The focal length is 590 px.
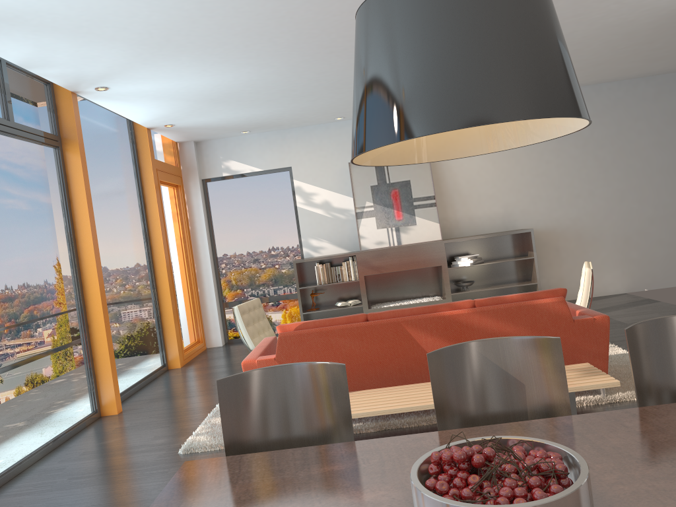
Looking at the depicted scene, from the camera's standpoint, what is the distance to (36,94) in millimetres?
5351

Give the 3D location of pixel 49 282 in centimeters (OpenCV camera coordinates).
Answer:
(-253, 30, 515)

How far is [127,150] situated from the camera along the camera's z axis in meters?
7.32

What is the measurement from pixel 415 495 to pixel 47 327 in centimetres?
450

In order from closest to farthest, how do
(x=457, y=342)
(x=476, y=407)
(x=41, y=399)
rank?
1. (x=476, y=407)
2. (x=457, y=342)
3. (x=41, y=399)

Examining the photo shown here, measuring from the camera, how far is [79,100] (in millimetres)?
6200

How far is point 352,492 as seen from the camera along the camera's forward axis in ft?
5.35

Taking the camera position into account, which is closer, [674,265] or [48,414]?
[48,414]

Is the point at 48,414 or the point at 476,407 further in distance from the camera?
the point at 48,414

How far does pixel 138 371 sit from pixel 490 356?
5510 mm

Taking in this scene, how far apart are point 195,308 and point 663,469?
25.7ft

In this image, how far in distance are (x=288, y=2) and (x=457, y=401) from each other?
324cm

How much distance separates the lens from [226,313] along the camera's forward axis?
29.9 ft

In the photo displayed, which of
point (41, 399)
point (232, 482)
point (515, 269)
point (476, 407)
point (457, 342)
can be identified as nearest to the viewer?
point (232, 482)

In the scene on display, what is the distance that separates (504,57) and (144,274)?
6811mm

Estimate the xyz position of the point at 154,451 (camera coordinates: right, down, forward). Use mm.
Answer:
(-1381, 1534, 4412)

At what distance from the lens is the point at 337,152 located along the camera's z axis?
350 inches

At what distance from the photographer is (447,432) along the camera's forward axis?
2002 mm

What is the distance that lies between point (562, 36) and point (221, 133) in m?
7.69

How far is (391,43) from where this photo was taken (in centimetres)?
124

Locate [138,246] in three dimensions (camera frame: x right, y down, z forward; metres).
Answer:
(-2.48, -0.02, 7.28)

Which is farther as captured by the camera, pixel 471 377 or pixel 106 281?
pixel 106 281

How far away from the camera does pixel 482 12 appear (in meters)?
1.18
